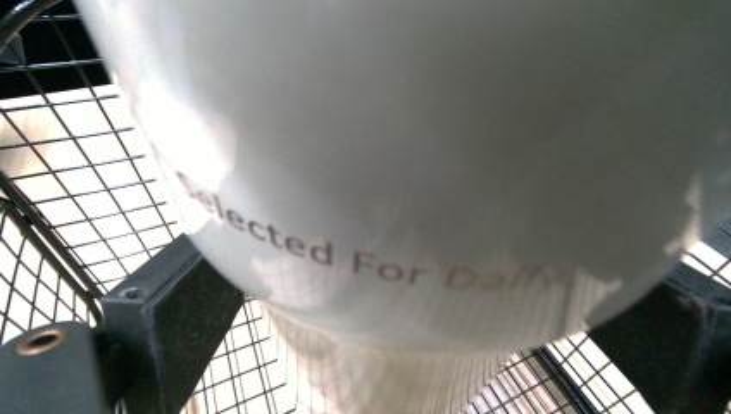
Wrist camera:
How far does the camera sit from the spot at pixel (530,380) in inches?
7.7 in.
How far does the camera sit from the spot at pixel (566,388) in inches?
7.5 in.
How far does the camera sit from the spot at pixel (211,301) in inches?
3.1 in.
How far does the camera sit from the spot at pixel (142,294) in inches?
2.4 in.
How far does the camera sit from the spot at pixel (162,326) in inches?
2.5 in.
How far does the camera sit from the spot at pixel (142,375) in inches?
2.5 in.
